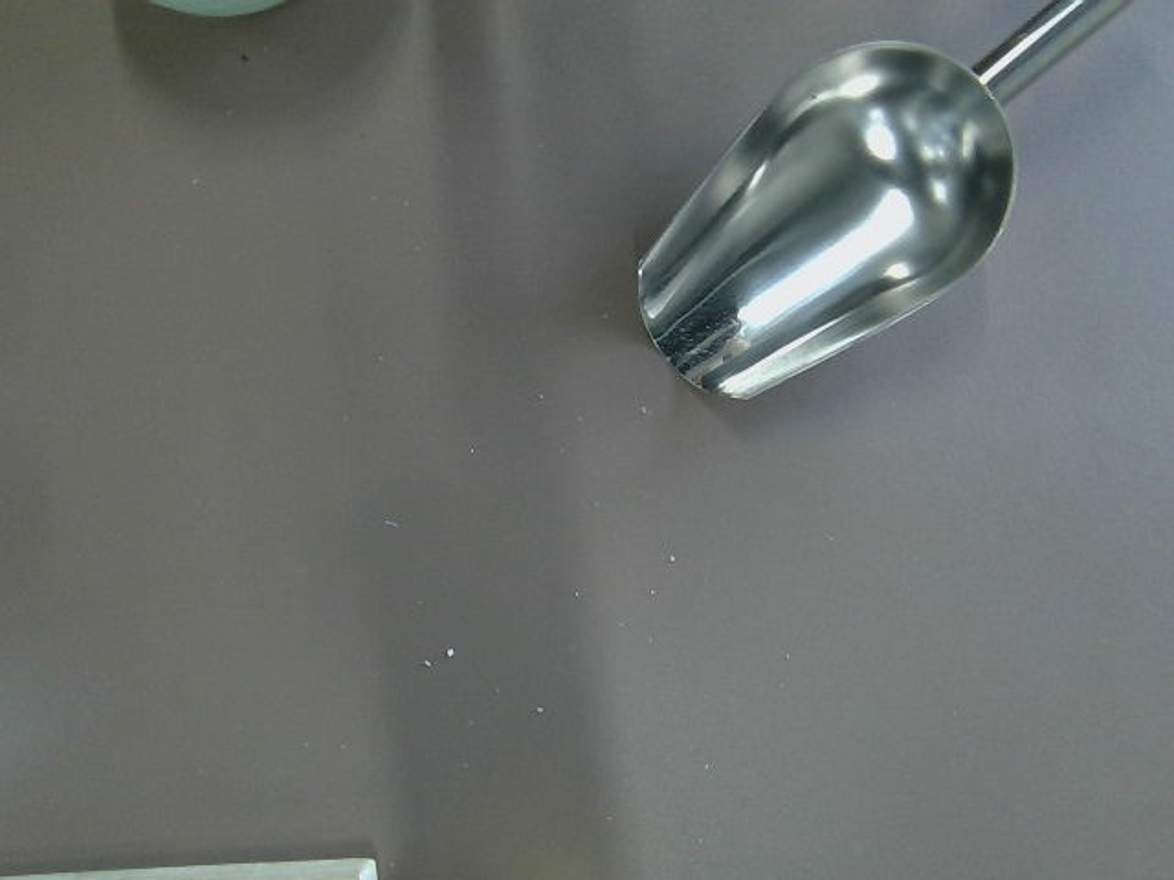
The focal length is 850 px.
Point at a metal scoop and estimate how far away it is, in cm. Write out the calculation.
Pixel: (826, 220)
Opposite edges: (796, 81), (977, 261)
Span in the image = √((977 − 796)² + (261 − 81)²) = 255 px
True span ≈ 9.4 cm
Depth = focal length × true span / span in the image = 850 × 9.4 / 255 = 31.3 cm
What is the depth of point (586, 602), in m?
0.355
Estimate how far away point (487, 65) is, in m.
0.364
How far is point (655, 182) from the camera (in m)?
0.356
